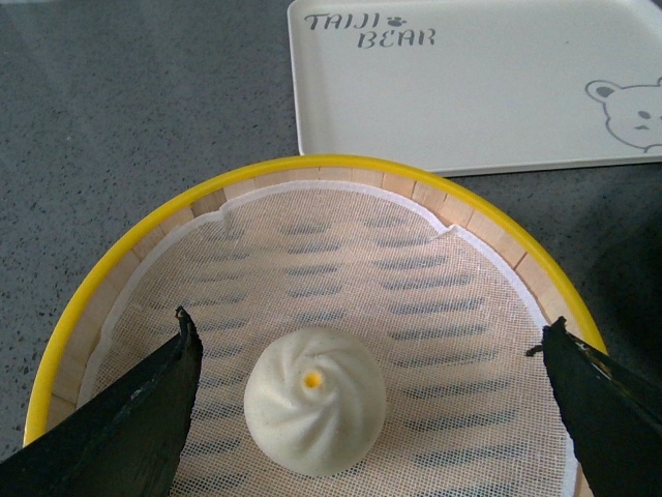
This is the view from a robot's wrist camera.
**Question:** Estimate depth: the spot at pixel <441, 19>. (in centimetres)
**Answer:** 45.1 centimetres.

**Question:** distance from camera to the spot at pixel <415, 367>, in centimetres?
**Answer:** 19.0 centimetres.

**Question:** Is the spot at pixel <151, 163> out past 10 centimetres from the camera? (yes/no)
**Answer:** Yes.

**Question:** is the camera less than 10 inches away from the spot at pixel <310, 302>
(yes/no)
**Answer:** Yes.

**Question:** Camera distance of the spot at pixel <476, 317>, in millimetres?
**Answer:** 203 millimetres.

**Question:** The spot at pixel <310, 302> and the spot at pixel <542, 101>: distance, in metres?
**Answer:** 0.292 metres.

